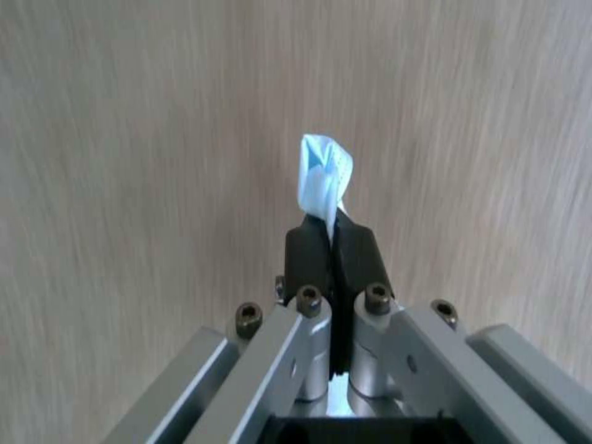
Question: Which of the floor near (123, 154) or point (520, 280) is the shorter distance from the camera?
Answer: The floor near (123, 154) sits closer.

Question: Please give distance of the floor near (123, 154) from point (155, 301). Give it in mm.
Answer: 75 mm or so.

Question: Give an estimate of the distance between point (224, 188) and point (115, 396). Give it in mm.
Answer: Roughly 143 mm.

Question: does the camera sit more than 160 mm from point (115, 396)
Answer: yes

